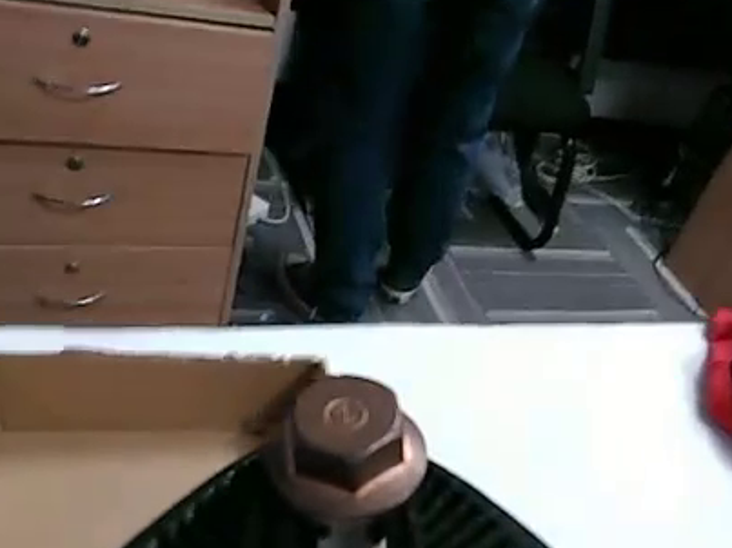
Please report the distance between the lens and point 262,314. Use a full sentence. The z-distance from the camera to point 262,314 is 1.72 meters.
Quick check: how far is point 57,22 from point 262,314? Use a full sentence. The direct distance between point 57,22 and point 262,314 works out to 0.75 meters.
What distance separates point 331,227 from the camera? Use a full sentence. The camera is separated from point 331,227 by 1.57 meters.
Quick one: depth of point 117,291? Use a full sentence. The distance between the camera and point 117,291 comes out to 1.40 meters.
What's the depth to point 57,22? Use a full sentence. The depth of point 57,22 is 1.12 meters.
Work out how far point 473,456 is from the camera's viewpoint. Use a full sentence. From the viewpoint of this photo, point 473,456 is 0.45 meters away.
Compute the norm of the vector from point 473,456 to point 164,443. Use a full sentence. The direct distance between point 473,456 and point 164,443 works out to 0.17 meters.
